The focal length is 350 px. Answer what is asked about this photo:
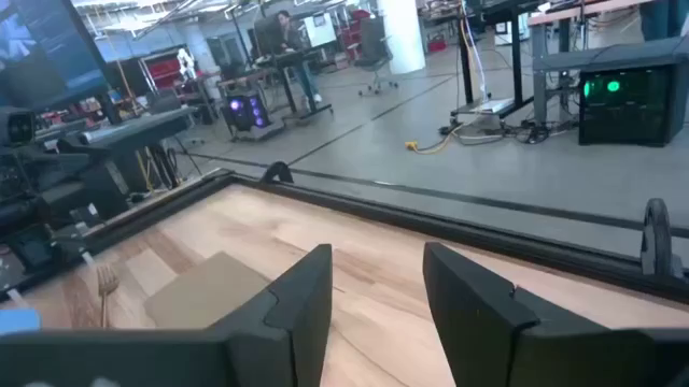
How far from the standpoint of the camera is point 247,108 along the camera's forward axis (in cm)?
485.1

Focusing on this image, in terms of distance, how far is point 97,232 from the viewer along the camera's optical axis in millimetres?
689

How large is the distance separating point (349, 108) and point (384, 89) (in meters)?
0.752

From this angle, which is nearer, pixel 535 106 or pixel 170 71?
pixel 535 106

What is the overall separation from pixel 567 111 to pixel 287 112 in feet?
12.381

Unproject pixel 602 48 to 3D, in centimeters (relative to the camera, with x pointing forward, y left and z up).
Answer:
(235.1, -175.7, 99.9)

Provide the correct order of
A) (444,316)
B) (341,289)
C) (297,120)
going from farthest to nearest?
(297,120)
(341,289)
(444,316)

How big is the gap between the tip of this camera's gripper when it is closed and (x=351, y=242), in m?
0.351

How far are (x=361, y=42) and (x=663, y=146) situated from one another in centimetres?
404.1

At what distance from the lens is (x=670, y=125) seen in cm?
200.5

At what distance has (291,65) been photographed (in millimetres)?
4815

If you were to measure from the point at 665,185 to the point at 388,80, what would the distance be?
4.378m

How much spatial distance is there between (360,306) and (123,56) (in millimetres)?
5422

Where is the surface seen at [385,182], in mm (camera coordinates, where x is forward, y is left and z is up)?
(2617, -304, 94)

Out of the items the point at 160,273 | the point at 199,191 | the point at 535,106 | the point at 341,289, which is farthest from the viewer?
the point at 535,106

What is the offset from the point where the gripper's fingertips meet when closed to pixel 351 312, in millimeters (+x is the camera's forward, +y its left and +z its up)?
(236, 5, -98)

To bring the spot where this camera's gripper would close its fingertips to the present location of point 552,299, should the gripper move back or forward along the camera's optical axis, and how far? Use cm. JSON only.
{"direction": "forward", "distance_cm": 18.8}

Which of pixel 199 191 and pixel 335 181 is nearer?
pixel 199 191

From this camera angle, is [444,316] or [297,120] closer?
[444,316]

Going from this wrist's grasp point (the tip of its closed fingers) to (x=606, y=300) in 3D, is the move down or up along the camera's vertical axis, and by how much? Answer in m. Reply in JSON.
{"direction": "down", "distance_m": 0.069}

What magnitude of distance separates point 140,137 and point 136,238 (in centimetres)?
54.7

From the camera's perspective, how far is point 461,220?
0.422 m

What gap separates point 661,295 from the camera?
0.898 feet

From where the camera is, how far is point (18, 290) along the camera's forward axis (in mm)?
560

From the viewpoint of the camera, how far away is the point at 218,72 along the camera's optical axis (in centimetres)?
487.2

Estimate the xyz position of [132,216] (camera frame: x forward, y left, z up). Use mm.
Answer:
(722, 444, -46)

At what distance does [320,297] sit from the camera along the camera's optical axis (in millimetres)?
78
